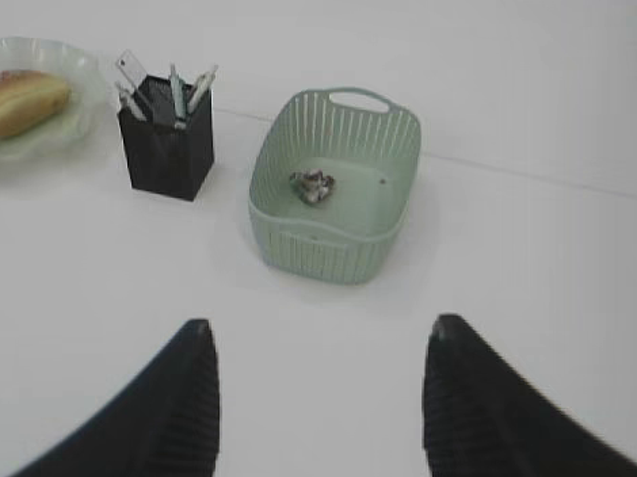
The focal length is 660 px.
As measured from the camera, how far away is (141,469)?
0.251 ft

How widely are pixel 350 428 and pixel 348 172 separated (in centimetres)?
30.5

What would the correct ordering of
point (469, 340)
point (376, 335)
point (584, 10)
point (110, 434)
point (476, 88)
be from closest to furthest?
point (110, 434) → point (469, 340) → point (376, 335) → point (476, 88) → point (584, 10)

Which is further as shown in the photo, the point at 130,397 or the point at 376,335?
the point at 376,335

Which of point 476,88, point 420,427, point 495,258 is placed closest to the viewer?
point 420,427

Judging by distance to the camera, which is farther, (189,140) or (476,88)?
(476,88)

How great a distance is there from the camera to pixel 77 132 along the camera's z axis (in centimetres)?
75.3

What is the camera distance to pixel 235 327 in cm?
63.2

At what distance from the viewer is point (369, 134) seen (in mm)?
752

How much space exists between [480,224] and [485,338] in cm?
14.5

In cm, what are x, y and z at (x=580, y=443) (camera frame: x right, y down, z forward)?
(3.1, 2.4, 8.0)

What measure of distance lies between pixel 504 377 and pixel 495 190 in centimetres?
70.0

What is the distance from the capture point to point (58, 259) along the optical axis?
67.0cm

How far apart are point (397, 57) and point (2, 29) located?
0.544 m

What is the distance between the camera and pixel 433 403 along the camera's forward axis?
4.53 inches

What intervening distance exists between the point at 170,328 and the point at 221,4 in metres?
0.554

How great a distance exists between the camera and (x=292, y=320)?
640mm

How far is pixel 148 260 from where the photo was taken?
2.214 ft

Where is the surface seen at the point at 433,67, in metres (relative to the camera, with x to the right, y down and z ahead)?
(0.159, -0.238, 0.910)

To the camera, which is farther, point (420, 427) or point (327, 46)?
point (327, 46)

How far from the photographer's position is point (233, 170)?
0.764 meters

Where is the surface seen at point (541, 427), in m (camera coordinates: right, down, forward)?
(0.027, 0.023, 0.083)

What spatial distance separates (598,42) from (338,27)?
1.264ft
